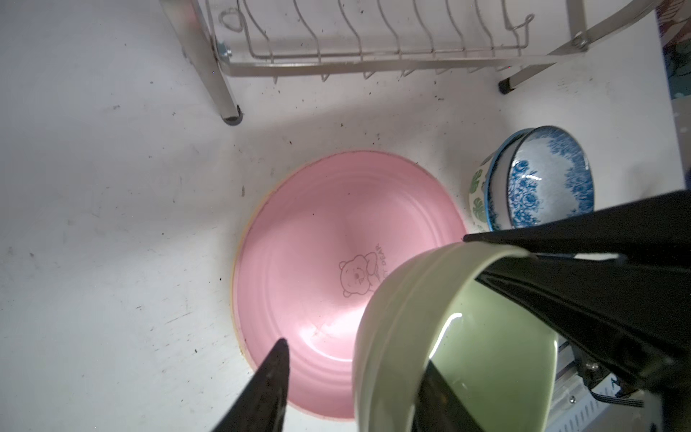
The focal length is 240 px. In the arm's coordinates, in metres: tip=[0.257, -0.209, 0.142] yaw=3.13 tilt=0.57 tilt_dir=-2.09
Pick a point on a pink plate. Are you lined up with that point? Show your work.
Pink plate: at (361, 210)
Going straight down, the gripper lands at: (301, 280)
Offset right in the image ≈ 0.052 m
Offset up in the image ≈ 0.054 m
Image right, in the arm's axes = (cos(yaw), sin(yaw)) = (cos(3.13), sin(3.13)) = (-1.000, 0.012)
Image up, in the arm's axes = (-sin(yaw), cos(yaw)) = (-0.012, -1.000)
Move = offset right × image right + offset up × image up = 0.052 × (-1.000, 0.012) + 0.054 × (-0.012, -1.000) = (-0.053, -0.053) m
Goal = tip + move = (0.257, -0.209) + (-0.053, -0.053) = (0.204, -0.262) m
Length of the move = √((-0.053)² + (-0.053)²) = 0.075 m
Lined up (within 0.02 m)? 0.075 ≥ 0.02, so no
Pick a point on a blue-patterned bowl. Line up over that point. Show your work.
Blue-patterned bowl: at (550, 192)
Going straight down, the gripper lands at: (301, 280)
Offset right in the image ≈ 0.260 m
Offset up in the image ≈ 0.072 m
Image right, in the arm's axes = (cos(yaw), sin(yaw)) = (cos(3.13), sin(3.13)) = (-1.000, 0.012)
Image up, in the arm's axes = (-sin(yaw), cos(yaw)) = (-0.012, -1.000)
Move = offset right × image right + offset up × image up = 0.260 × (-1.000, 0.012) + 0.072 × (-0.012, -1.000) = (-0.261, -0.069) m
Goal = tip + move = (0.257, -0.209) + (-0.261, -0.069) = (-0.004, -0.278) m
Length of the move = √((-0.261)² + (-0.069)²) = 0.270 m
Lined up to begin with (within 0.02 m)? 0.270 ≥ 0.02, so no
